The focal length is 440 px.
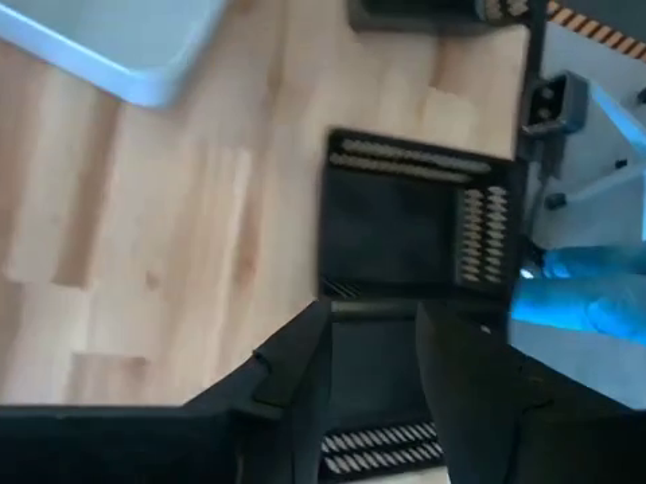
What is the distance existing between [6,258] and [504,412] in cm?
29.6

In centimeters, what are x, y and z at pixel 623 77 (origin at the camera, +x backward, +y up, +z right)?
(-159.9, 62.9, 114.6)

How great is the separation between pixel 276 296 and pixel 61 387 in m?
0.145

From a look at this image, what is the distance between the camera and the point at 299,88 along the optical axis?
1.064 ft

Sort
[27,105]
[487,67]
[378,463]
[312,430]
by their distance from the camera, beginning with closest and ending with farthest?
[312,430] < [27,105] < [378,463] < [487,67]

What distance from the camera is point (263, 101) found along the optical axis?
31.6 centimetres

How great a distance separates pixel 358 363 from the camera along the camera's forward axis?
0.337 m

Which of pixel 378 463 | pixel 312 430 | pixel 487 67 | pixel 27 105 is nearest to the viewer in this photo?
pixel 312 430

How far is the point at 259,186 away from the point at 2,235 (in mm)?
157

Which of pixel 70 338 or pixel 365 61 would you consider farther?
pixel 365 61

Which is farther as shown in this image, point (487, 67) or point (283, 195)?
point (487, 67)

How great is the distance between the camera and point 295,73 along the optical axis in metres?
0.323

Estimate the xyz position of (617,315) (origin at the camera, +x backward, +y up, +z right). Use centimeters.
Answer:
(-65.8, -11.5, 46.2)

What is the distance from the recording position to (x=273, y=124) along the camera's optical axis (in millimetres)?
318

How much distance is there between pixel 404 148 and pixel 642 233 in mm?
1674

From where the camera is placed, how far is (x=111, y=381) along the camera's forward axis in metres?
0.283

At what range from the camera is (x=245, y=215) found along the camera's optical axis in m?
0.311

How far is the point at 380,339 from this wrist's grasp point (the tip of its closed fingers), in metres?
0.242

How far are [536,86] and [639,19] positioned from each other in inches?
69.24

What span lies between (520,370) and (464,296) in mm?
283

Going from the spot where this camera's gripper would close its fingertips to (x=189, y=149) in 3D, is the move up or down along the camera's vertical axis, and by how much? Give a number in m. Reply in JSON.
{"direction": "up", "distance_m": 0.082}

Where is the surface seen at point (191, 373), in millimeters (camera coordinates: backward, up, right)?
(-299, -89, -89)

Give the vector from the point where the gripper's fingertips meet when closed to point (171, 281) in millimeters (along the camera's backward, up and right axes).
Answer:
(-186, -7, -116)

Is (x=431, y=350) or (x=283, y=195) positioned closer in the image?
(x=431, y=350)

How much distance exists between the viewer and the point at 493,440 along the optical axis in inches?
2.57

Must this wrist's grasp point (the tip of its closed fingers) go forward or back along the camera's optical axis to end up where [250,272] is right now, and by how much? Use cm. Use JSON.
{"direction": "forward", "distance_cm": 20.3}

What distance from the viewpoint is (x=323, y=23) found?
0.330m
